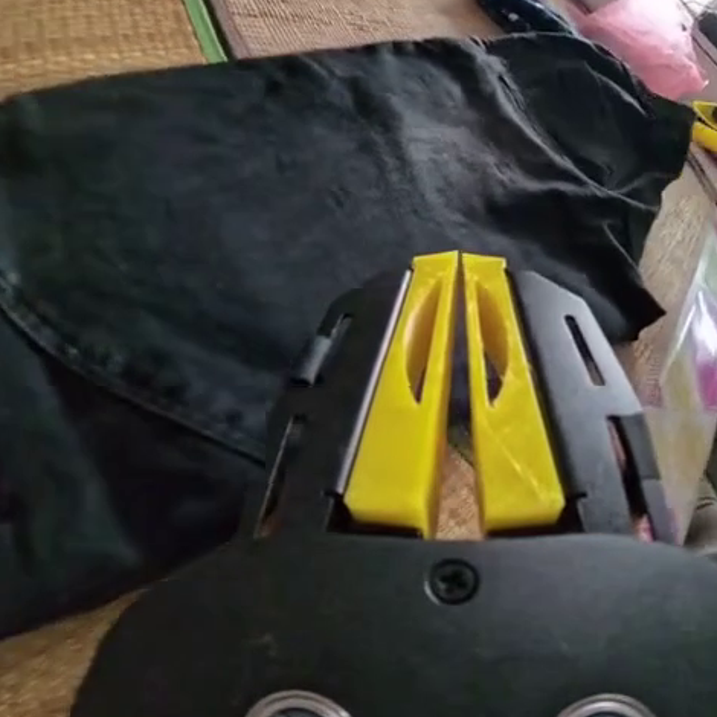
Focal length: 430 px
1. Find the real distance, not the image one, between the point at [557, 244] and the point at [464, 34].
17.6 inches
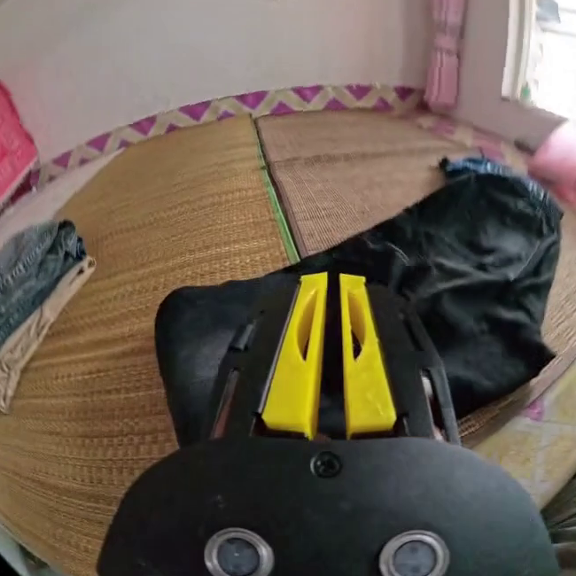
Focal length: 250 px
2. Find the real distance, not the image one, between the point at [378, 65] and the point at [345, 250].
98.7 inches
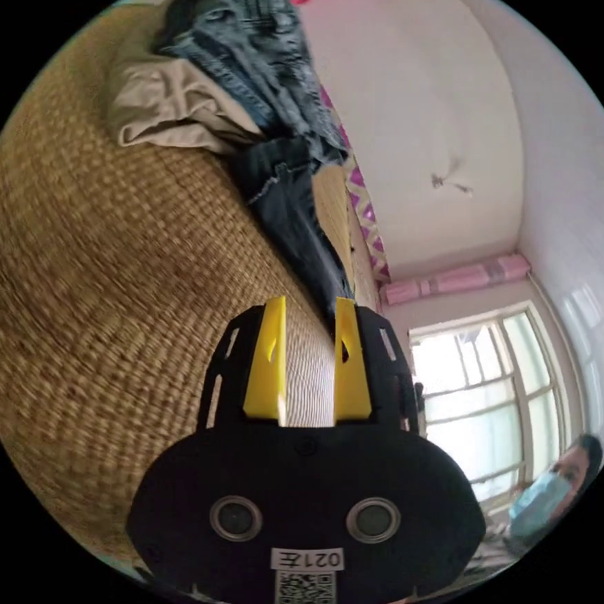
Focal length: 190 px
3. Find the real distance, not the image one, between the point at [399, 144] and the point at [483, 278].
91.6 inches
